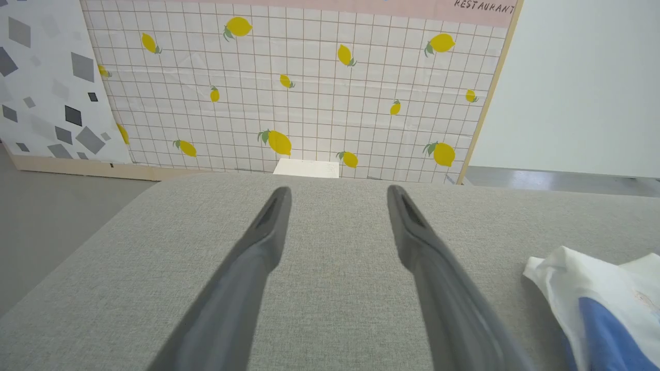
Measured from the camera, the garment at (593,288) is 6.7 in away.
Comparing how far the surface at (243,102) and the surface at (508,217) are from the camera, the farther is the surface at (243,102).
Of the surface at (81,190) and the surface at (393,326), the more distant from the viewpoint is the surface at (81,190).
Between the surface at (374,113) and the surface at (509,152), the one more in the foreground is the surface at (374,113).
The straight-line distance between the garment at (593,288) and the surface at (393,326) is 5.7 in.
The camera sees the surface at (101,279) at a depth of 9.1 in.
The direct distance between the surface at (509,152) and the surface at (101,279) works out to 51.9 in.
